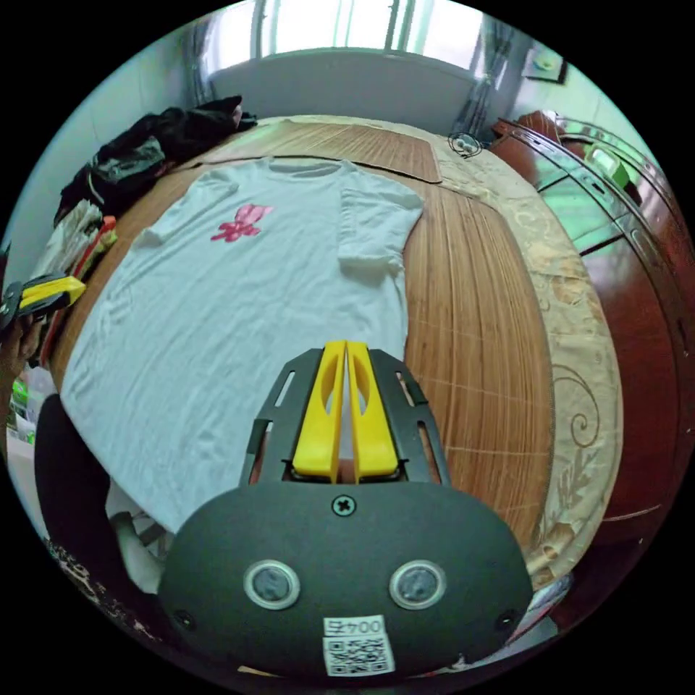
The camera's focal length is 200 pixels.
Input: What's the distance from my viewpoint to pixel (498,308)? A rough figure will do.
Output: 0.28 m
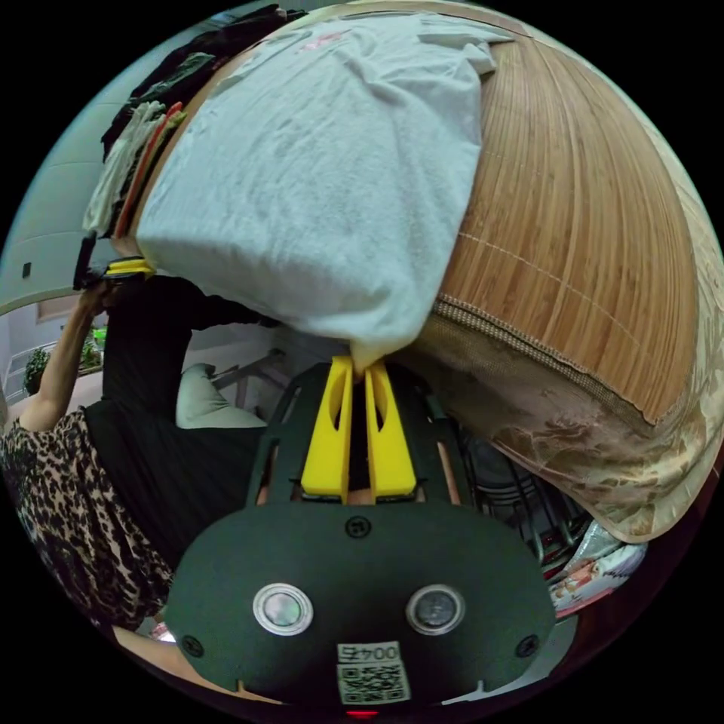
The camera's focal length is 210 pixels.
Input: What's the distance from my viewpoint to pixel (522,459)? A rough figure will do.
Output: 0.20 m
